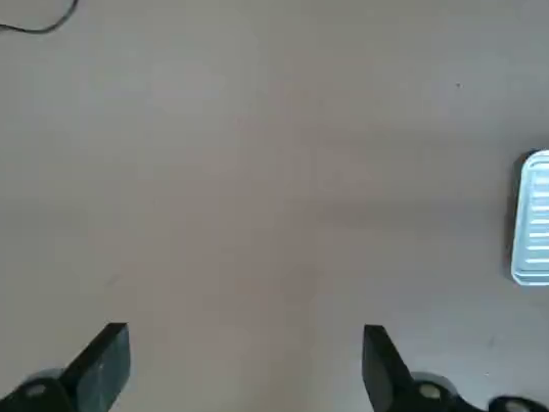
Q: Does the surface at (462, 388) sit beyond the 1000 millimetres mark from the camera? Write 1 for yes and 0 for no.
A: 0
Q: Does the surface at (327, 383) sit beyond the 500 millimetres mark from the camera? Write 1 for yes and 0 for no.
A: 1
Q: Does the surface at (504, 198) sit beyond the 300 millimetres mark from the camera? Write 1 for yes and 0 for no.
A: 1
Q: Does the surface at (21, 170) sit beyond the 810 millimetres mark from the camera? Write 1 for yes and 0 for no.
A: 0
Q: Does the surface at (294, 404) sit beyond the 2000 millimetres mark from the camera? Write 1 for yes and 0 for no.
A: 0
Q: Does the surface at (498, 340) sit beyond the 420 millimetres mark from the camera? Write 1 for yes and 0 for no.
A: 1
